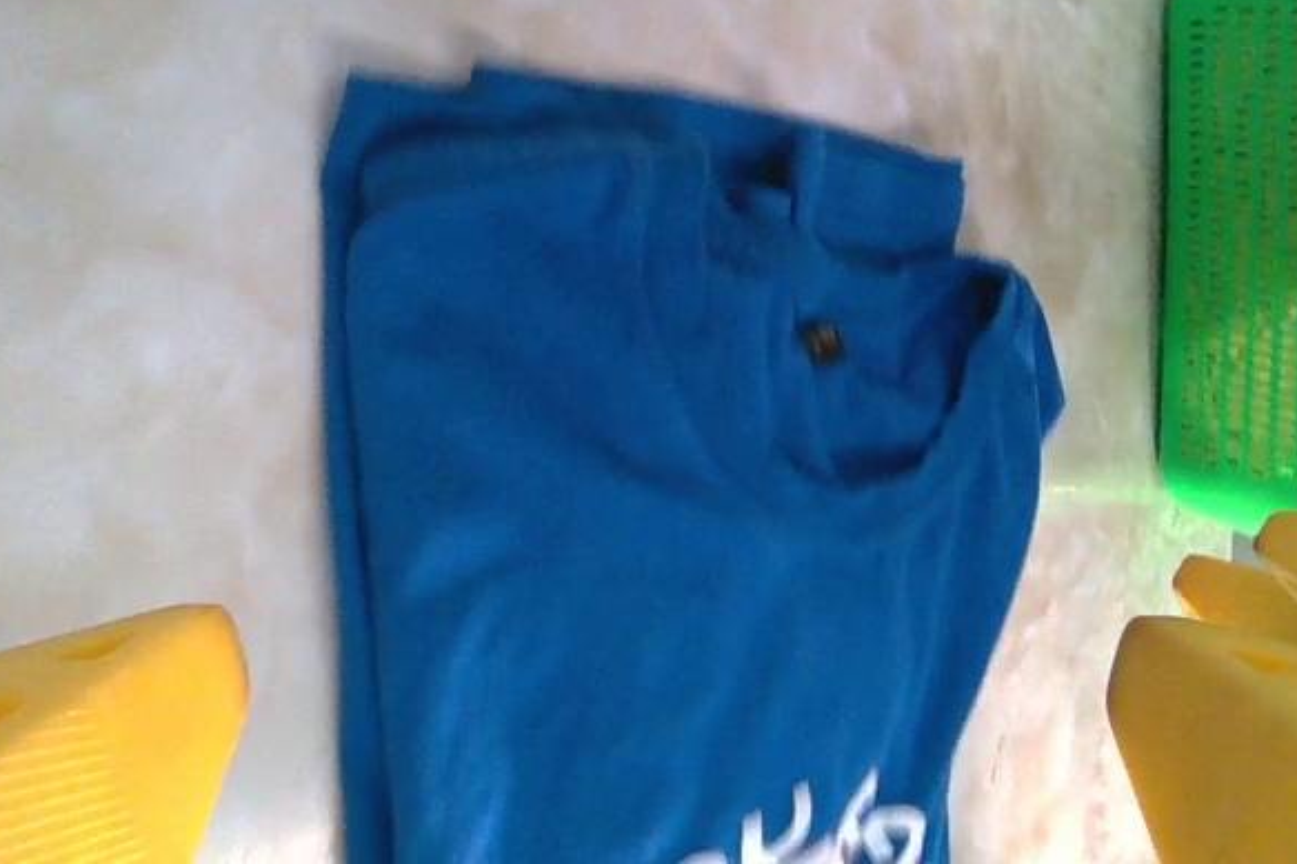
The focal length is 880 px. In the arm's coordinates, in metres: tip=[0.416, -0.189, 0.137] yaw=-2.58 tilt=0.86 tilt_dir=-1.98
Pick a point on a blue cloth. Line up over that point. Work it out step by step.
Blue cloth: at (680, 563)
Spot straight below the gripper: (277, 498)
Gap right in the image ≈ 0.091 m
Gap up in the image ≈ -0.024 m
Image right, in the arm's axes = (cos(yaw), sin(yaw)) = (cos(-2.58), sin(-2.58)) = (-0.846, -0.533)
Image up, in the arm's axes = (-sin(yaw), cos(yaw)) = (0.533, -0.846)
Move = gap right * image right + gap up * image up = 0.091 * (-0.846, -0.533) + (-0.024) * (0.533, -0.846) = (-0.090, -0.028) m
Goal = tip + move = (0.416, -0.189) + (-0.090, -0.028) = (0.326, -0.217) m
Distance to move = sqrt((-0.090)^2 + (-0.028)^2) = 0.094 m
Lined up already (within 0.02 m)? 0.094 >= 0.02, so no
